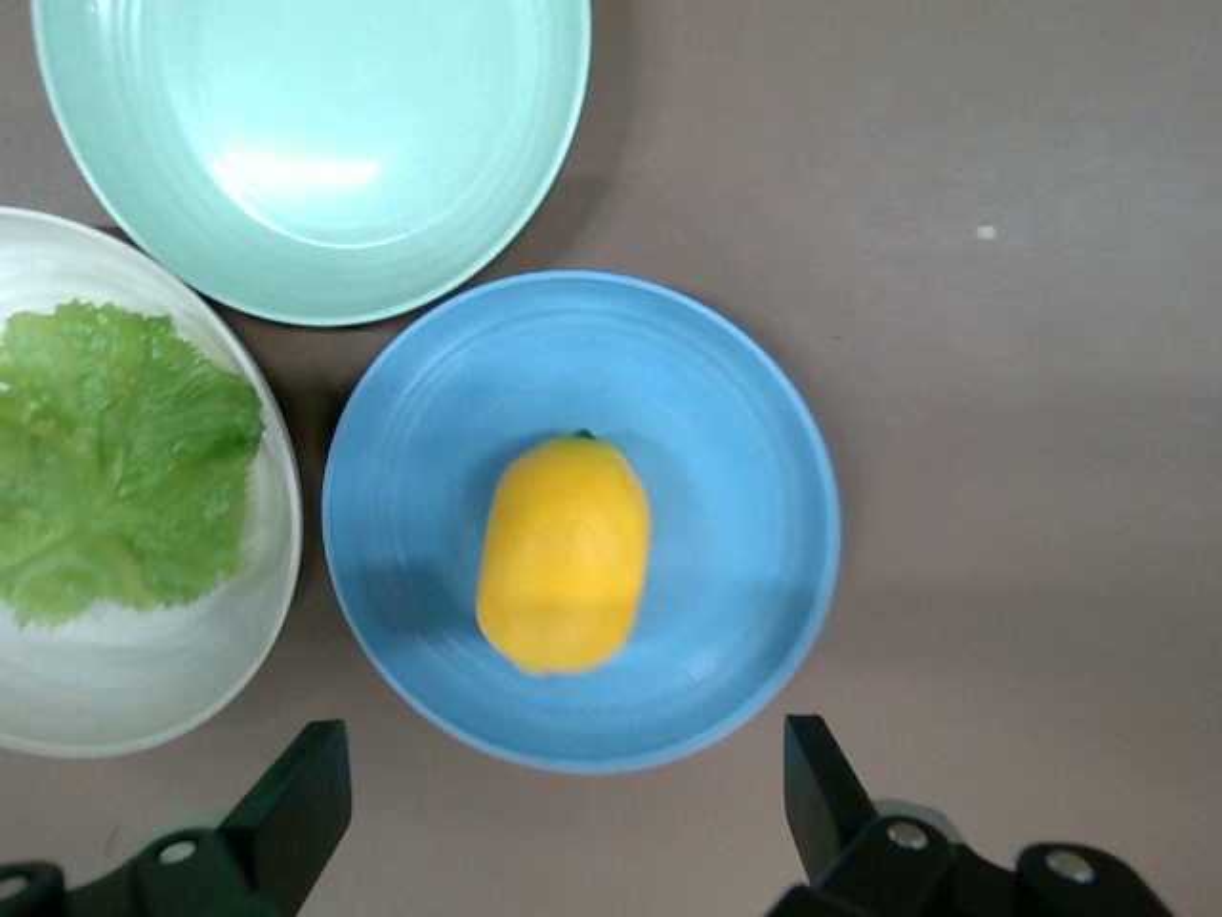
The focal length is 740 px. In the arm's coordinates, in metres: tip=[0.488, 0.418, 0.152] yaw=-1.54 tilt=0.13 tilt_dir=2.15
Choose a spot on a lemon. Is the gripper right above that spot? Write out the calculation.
Lemon: pixel (566, 543)
Going straight down, the gripper lands at: (610, 588)
Gap right in the image: about -0.014 m
Gap up in the image: about 0.017 m
Image right, in the arm's axes = (cos(yaw), sin(yaw)) = (cos(-1.54), sin(-1.54)) = (0.031, -1.000)
Image up, in the arm's axes = (-sin(yaw), cos(yaw)) = (1.000, 0.031)
Move = gap right * image right + gap up * image up = -0.014 * (0.031, -1.000) + 0.017 * (1.000, 0.031) = (0.017, 0.015) m
New position = tip + move = (0.488, 0.418) + (0.017, 0.015) = (0.505, 0.433) m
Length of the move = sqrt(0.017^2 + 0.015^2) = 0.023 m
Lined up (within 0.02 m)? 0.023 >= 0.02, so no
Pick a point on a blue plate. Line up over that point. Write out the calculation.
Blue plate: pixel (527, 358)
Going straight down, the gripper lands at: (610, 588)
Gap right in the image: about -0.036 m
Gap up in the image: about 0.076 m
Image right, in the arm's axes = (cos(yaw), sin(yaw)) = (cos(-1.54), sin(-1.54)) = (0.031, -1.000)
Image up, in the arm's axes = (-sin(yaw), cos(yaw)) = (1.000, 0.031)
Move = gap right * image right + gap up * image up = -0.036 * (0.031, -1.000) + 0.076 * (1.000, 0.031) = (0.075, 0.038) m
New position = tip + move = (0.488, 0.418) + (0.075, 0.038) = (0.563, 0.456) m
Length of the move = sqrt(0.075^2 + 0.038^2) = 0.084 m
Lined up to begin with (within 0.02 m)? 0.084 >= 0.02, so no
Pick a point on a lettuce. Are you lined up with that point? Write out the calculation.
Lettuce: pixel (128, 434)
Going straight down, the gripper lands at: (610, 588)
Gap right in the image: about -0.196 m
Gap up in the image: about 0.047 m
Image right, in the arm's axes = (cos(yaw), sin(yaw)) = (cos(-1.54), sin(-1.54)) = (0.031, -1.000)
Image up, in the arm's axes = (-sin(yaw), cos(yaw)) = (1.000, 0.031)
Move = gap right * image right + gap up * image up = -0.196 * (0.031, -1.000) + 0.047 * (1.000, 0.031) = (0.041, 0.197) m
New position = tip + move = (0.488, 0.418) + (0.041, 0.197) = (0.529, 0.615) m
Length of the move = sqrt(0.041^2 + 0.197^2) = 0.201 m
Lined up (within 0.02 m)? 0.201 >= 0.02, so no
